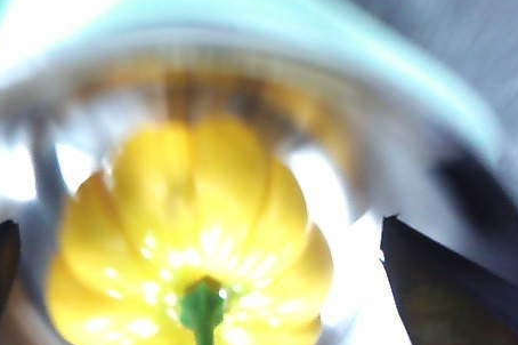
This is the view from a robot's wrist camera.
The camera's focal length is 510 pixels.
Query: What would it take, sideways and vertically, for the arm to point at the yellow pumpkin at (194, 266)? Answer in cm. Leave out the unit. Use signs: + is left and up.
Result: (0.3, -1.2)
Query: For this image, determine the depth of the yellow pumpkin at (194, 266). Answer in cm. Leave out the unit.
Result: 13.2
